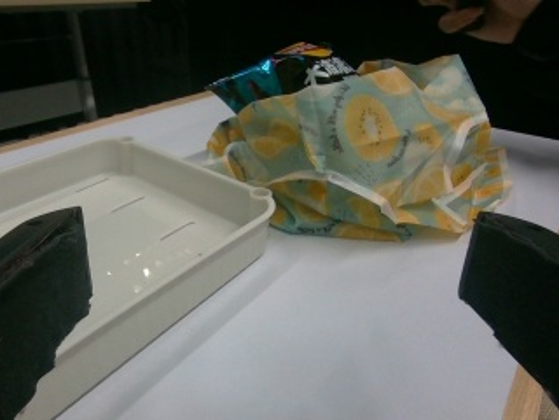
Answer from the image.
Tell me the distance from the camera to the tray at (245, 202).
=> About 0.288 meters
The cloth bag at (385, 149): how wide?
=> About 0.122 meters
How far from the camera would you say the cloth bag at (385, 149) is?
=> About 0.263 meters
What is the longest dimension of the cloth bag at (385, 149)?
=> About 0.250 meters
